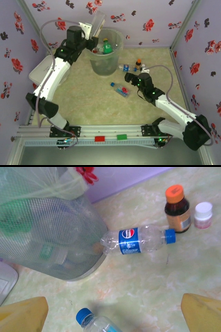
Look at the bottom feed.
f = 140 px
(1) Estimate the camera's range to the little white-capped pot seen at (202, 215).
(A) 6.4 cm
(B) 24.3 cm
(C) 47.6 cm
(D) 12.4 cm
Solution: B
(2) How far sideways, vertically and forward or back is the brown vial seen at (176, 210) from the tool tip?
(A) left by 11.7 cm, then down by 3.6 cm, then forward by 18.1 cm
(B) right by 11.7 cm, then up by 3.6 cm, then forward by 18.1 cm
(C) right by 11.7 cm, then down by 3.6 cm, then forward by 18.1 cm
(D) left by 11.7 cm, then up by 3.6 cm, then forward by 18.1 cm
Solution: B
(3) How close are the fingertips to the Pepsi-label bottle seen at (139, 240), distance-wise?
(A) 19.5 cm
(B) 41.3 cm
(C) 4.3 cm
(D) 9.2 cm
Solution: A
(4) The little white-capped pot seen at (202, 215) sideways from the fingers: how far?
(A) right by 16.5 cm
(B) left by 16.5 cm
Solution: A
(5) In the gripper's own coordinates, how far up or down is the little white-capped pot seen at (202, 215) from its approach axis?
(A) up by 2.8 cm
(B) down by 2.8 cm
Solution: A
